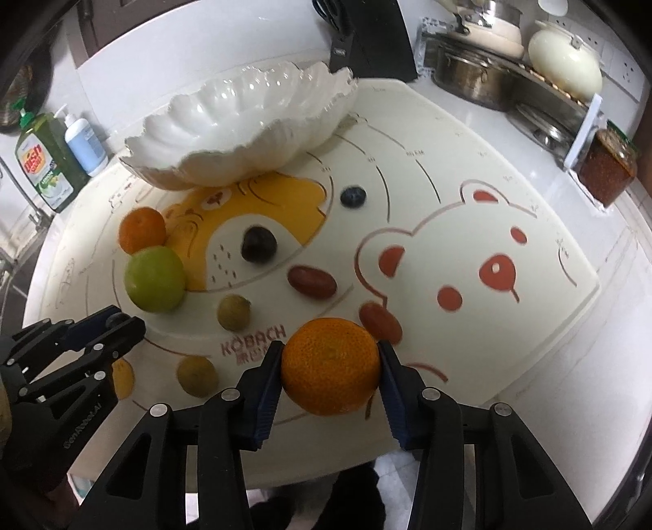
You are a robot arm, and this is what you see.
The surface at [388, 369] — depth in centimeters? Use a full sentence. The distance from the camera to the surface at [388, 369] is 8.9 cm.
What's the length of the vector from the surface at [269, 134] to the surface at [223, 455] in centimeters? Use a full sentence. The Euclidean distance from the surface at [269, 134] to the surface at [223, 455] measures 18.1 cm.
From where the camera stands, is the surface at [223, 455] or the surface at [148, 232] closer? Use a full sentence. Of the two, the surface at [223, 455] and the surface at [148, 232], the one nearest the camera is the surface at [223, 455].
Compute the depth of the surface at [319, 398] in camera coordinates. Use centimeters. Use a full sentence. From the lens, the surface at [319, 398] is about 8.7 cm away.
